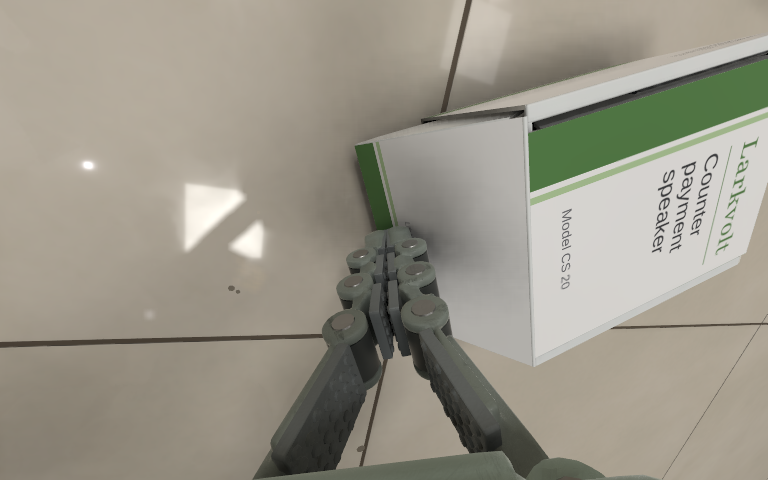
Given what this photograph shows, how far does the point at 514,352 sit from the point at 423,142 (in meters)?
0.115

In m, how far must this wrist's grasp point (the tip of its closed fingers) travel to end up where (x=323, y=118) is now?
0.087

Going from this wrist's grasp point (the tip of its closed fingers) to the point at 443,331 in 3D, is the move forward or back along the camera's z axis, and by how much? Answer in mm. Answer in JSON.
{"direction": "back", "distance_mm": 63}

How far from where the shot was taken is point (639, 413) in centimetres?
40.3

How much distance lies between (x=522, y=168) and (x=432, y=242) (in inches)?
2.30

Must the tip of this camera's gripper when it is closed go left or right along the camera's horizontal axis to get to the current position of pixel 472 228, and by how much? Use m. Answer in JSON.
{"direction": "right", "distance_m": 0.037}

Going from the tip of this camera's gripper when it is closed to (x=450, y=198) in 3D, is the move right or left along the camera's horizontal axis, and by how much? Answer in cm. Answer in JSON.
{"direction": "right", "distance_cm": 2.7}

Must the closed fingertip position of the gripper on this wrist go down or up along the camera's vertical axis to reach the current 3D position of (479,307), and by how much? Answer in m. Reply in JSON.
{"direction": "down", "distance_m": 0.025}

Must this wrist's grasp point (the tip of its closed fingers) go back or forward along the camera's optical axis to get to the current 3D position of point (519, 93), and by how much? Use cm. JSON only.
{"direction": "forward", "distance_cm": 2.0}

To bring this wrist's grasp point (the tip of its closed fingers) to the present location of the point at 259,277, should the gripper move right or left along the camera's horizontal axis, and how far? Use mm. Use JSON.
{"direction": "left", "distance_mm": 80}

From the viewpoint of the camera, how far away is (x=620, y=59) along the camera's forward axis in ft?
0.674

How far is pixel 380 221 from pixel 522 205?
8.0 cm

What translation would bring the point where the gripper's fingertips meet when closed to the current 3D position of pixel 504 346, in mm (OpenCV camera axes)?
(60, 45, 2)

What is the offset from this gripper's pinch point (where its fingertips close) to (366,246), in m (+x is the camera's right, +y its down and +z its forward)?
(-0.012, -0.007, -0.004)

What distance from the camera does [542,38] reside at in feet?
0.599

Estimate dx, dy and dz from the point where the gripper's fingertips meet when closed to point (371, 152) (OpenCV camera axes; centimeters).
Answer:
(-1.0, -5.6, 0.0)

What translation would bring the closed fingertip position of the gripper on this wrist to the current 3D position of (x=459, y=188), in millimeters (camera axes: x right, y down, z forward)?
(30, -33, -24)

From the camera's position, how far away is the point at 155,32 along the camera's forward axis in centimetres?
12.7

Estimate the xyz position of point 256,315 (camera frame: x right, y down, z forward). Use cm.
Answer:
(-8.2, 4.8, 18.4)

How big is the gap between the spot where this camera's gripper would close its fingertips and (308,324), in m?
0.088
